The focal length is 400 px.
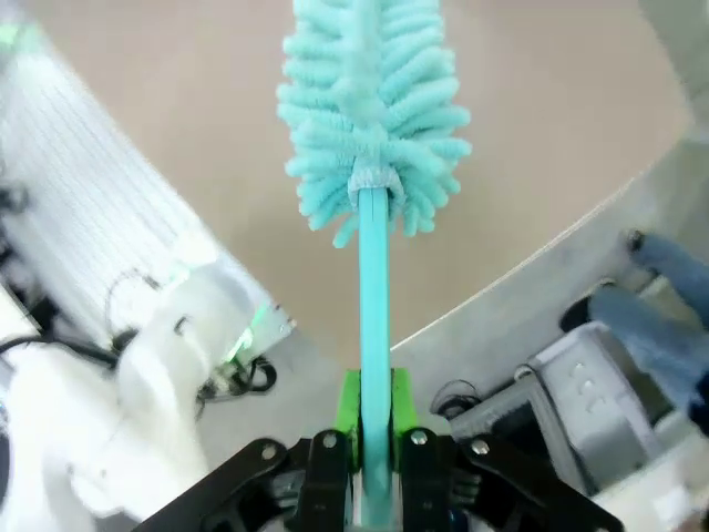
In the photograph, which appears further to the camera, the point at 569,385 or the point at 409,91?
the point at 569,385

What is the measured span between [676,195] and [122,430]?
1.679 m

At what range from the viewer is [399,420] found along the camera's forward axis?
0.368 ft

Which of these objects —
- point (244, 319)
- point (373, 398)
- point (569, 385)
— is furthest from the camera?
point (569, 385)

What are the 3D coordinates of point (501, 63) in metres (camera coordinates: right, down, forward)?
(0.165, -0.222, 0.359)

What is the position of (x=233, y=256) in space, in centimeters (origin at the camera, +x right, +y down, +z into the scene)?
(-14.1, -2.7, 50.9)

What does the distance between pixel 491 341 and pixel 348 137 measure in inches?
57.98

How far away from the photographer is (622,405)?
1063 millimetres

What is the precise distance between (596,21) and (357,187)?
0.413 meters

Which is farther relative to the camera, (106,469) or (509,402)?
(509,402)

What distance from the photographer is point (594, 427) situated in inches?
43.37

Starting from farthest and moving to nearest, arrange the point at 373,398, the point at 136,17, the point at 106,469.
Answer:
the point at 136,17 → the point at 106,469 → the point at 373,398

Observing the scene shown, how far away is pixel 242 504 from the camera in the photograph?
0.086 meters

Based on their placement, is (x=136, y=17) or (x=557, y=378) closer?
(x=136, y=17)

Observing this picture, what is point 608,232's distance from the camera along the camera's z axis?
3.963 ft

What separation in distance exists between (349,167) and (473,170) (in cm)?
31.9

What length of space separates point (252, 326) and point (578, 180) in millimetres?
486

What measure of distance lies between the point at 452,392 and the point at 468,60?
1.445 m

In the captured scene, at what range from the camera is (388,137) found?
0.132 metres

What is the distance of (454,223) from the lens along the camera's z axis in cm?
44.0

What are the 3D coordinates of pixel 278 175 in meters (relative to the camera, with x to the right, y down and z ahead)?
(-0.074, -0.117, 0.453)

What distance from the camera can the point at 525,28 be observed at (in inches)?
13.27

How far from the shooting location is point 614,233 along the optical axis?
1.204m
